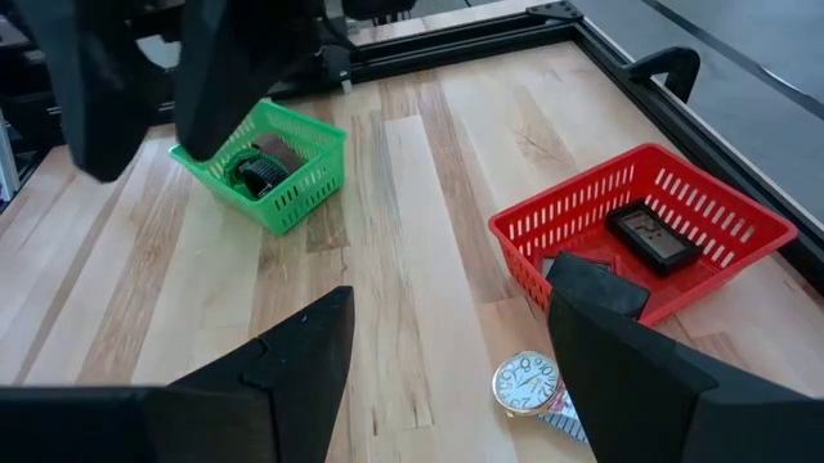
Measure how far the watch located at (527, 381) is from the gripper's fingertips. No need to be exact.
17cm.
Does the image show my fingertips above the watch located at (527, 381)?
Yes.
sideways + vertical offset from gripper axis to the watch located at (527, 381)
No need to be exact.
6cm right, 11cm down.
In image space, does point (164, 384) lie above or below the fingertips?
Below.
